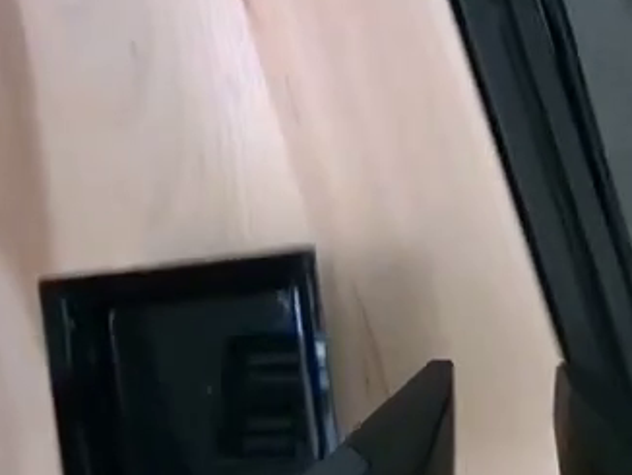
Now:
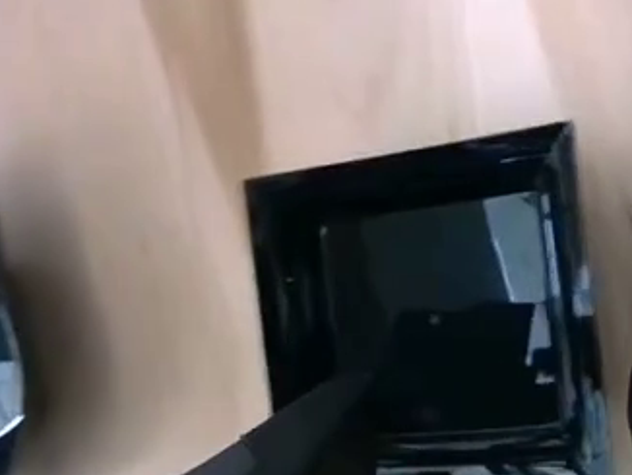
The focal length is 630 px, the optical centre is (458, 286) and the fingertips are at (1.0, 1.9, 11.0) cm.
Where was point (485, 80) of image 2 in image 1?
[249, 198]
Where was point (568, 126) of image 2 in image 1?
[312, 252]
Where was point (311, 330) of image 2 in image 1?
[98, 399]
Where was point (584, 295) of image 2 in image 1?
[326, 373]
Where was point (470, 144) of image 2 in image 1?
[237, 255]
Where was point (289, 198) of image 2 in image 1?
[82, 297]
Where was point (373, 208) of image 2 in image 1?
[156, 303]
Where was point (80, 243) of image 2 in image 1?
out of view
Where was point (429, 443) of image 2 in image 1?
out of view
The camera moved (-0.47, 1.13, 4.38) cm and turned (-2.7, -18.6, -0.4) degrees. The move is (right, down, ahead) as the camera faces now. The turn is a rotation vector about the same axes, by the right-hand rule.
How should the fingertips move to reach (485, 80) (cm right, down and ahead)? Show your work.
In image 1: (249, 198)
Lens distortion: small
With the camera's turn undone = (249, 198) rotated by (2.7, 18.6, 0.4) degrees = (461, 172)
Disparity in y = 172 - 80 = 92 px
Pixels from centre = 172 - 286 = -114 px
Depth = (focal length * move down - pixels from centre * move ahead) / disparity = (630 * 1.13 - (-114) * 4.38) / 92 = (711.9 - (-499.32)) / 92 = 1211.22 / 92 = 13.2 cm
Right of the camera = (x - centre x) * depth / focal length = (485 - 458) * 13.2 / 630 = 0.6 cm
Down from the camera = (y - centre y) * depth / focal length = (80 - 286) * 13.2 / 630 = -4.3 cm
From the fingertips = (right, down, depth) - fingertips = (0.6, -4.3, 13.2) - (1.0, 1.9, 11.0) = (-0.4, -6.2, 2.2) cm
Would closing now pinch that exact spot? no
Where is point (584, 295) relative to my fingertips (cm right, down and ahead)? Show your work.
In image 1: (326, 373)
Lens distortion: small
With the camera's turn undone = (326, 373) rotated by (2.7, 18.6, 0.4) degrees = (532, 341)
Disparity in x = 532 - 584 = -52 px
Pixels from centre = 532 - 458 = 74 px
Depth = (focal length * move right - pixels from centre * move ahead) / disparity = (630 * (-0.47) - 74 * 4.38) / (-52) = (-296.1 - 324.12) / (-52) = -620.22 / (-52) = 11.9 cm
Right of the camera = (x - centre x) * depth / focal length = (584 - 458) * 11.9 / 630 = 2.4 cm
Down from the camera = (y - centre y) * depth / focal length = (295 - 286) * 11.9 / 630 = 0.2 cm
From the fingertips = (right, down, depth) - fingertips = (2.4, 0.2, 11.9) - (1.0, 1.9, 11.0) = (1.4, -1.7, 0.9) cm
Would closing now pinch that exact spot? maybe
